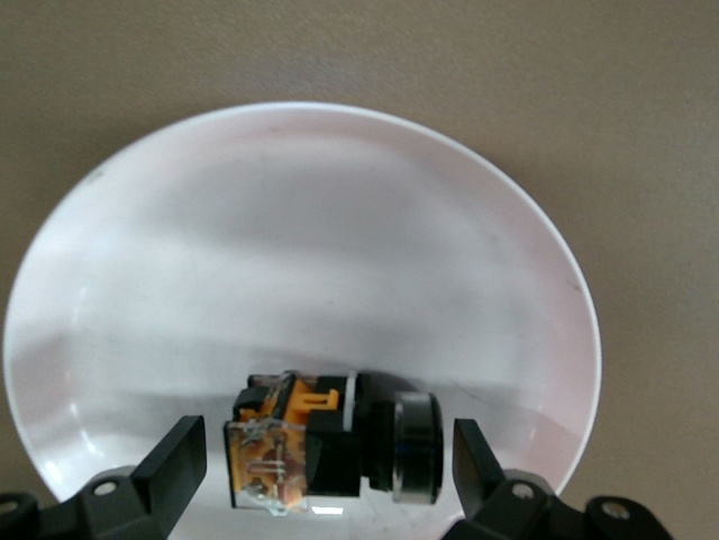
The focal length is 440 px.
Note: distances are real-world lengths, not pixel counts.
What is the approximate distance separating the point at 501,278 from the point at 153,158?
109 mm

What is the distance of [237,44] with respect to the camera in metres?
0.122

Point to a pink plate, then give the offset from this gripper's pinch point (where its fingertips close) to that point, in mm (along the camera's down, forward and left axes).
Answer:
[305,249], offset (-67, -26, 7)

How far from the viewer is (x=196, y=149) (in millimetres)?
117

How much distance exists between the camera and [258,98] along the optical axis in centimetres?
12.6

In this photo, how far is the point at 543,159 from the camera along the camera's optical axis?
0.440 feet

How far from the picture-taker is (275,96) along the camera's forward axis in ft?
0.414

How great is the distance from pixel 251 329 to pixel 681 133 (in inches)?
5.90

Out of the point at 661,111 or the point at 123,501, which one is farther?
the point at 661,111

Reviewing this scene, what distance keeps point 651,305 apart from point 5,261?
0.714 feet

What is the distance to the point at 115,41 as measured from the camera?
0.120 meters

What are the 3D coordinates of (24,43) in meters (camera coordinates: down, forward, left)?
(-0.063, 0.120, 0.094)

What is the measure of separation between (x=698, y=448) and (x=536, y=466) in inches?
2.78

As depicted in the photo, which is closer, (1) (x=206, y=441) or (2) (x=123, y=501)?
(2) (x=123, y=501)

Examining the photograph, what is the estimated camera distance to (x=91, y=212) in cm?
11.9

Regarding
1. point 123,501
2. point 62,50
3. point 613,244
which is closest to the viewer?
point 123,501

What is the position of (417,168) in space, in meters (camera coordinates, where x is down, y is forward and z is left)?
(-0.030, 0.126, -0.016)

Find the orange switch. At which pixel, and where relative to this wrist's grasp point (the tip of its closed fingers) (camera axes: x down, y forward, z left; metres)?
(320, 440), offset (-0.011, -0.038, 0.001)

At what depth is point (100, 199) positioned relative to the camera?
117 mm
